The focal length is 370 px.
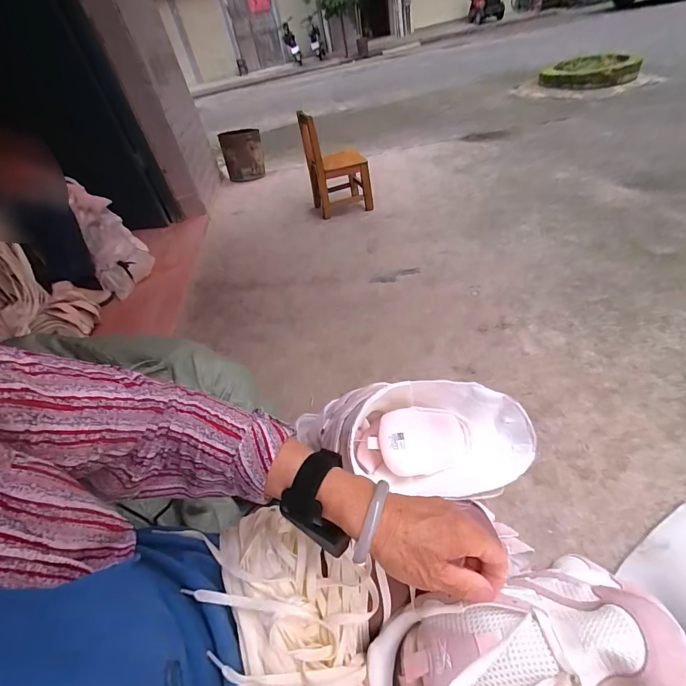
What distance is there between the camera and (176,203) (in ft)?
7.247

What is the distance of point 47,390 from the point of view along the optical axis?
0.235 meters

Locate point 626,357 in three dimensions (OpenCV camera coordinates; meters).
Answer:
(0.793, 0.040, 1.035)

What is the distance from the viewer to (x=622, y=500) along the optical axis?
749mm

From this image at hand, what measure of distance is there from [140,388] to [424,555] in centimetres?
25.3

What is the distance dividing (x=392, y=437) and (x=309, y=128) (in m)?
1.769

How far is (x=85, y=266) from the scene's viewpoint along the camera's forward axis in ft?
5.123

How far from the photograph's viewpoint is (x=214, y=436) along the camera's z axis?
1.006 feet

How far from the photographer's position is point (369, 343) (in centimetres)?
119.1

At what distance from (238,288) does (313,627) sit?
4.623ft

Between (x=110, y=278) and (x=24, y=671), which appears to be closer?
(x=24, y=671)

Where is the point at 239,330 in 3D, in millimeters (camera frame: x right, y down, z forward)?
(-361, -42, 1290)

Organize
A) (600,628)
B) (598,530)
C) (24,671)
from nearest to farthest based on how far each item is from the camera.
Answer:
1. (24,671)
2. (600,628)
3. (598,530)

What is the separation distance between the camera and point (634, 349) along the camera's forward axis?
3.457ft

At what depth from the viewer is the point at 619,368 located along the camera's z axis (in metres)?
1.009

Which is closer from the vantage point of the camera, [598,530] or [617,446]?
[598,530]

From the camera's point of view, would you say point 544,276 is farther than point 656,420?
Yes

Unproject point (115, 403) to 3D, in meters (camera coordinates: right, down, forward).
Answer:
(-0.166, 0.045, 0.271)

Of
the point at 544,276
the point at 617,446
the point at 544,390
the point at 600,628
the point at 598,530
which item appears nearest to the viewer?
the point at 600,628

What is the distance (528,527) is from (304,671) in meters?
0.603

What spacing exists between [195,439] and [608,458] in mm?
893

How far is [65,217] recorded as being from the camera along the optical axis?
4.923 feet

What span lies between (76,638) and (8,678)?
1.44 inches
